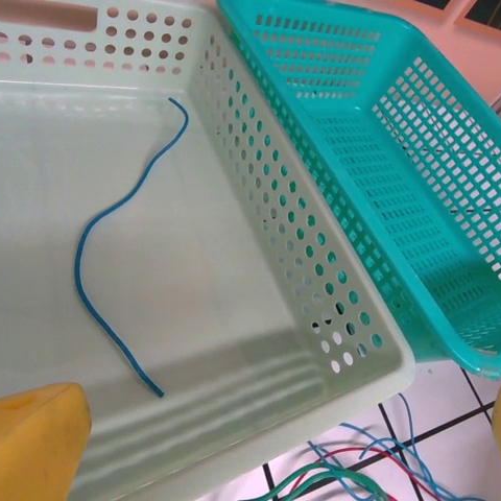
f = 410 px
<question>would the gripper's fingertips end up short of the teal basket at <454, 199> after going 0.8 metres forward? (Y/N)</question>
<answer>N</answer>
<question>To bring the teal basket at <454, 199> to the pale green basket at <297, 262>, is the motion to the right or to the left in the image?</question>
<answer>left</answer>
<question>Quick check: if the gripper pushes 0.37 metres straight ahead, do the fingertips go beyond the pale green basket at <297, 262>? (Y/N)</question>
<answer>Y</answer>
